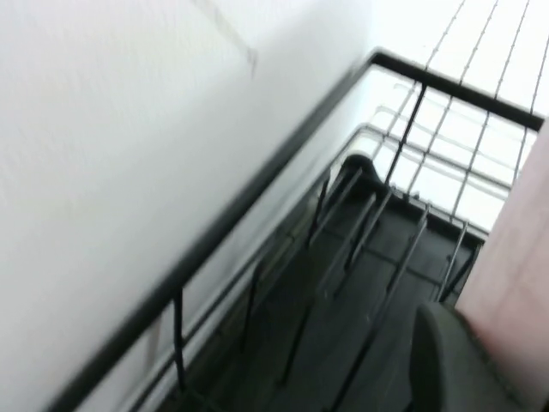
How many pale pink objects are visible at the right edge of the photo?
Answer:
One
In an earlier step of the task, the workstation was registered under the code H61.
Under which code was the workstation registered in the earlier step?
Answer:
The workstation was registered under the code H61.
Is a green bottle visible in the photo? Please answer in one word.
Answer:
No
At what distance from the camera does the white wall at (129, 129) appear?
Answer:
around 14.6 centimetres
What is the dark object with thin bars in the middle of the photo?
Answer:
It is a black wire rack.
